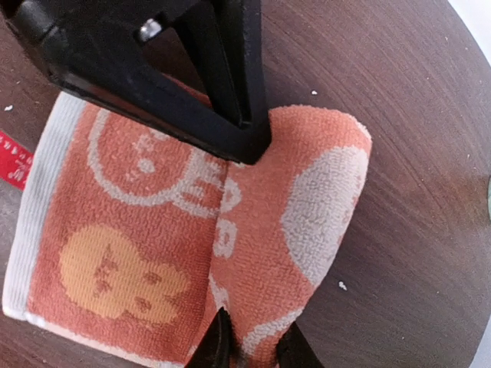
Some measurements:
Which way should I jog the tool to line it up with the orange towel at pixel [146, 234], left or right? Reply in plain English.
Looks like left.

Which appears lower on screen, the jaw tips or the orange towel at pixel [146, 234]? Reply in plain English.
The jaw tips are lower in the image.

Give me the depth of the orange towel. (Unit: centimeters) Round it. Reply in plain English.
Approximately 11 cm.

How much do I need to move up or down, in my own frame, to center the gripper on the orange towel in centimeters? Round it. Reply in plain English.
2 cm up in the tool frame.

